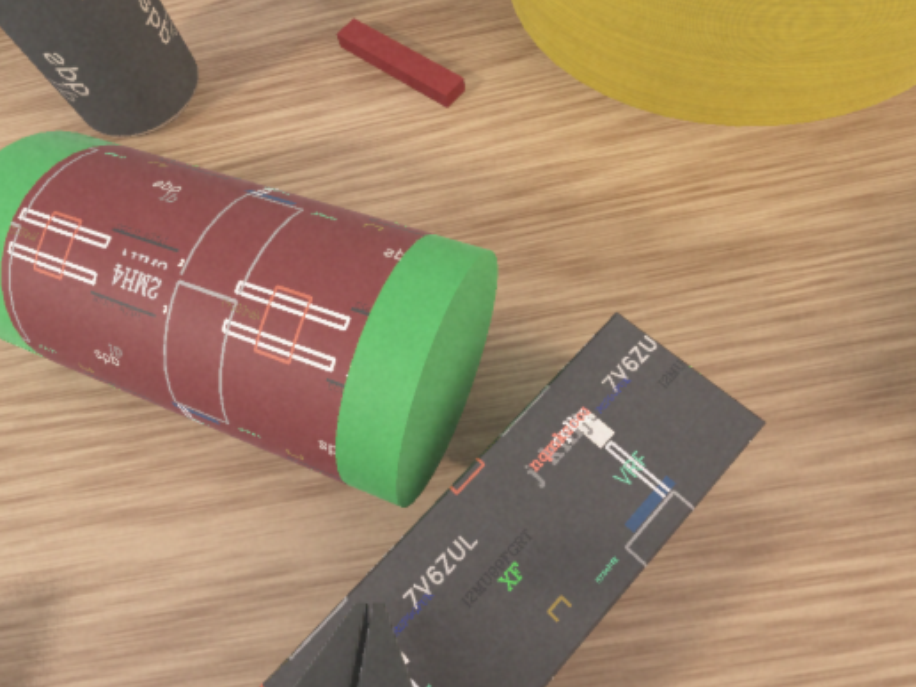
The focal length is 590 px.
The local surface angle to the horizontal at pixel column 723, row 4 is 82 degrees.
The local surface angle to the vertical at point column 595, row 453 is 90 degrees.
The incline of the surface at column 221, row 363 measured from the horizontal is 39 degrees.
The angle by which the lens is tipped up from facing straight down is 23 degrees.
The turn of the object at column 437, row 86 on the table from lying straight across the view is 40 degrees.
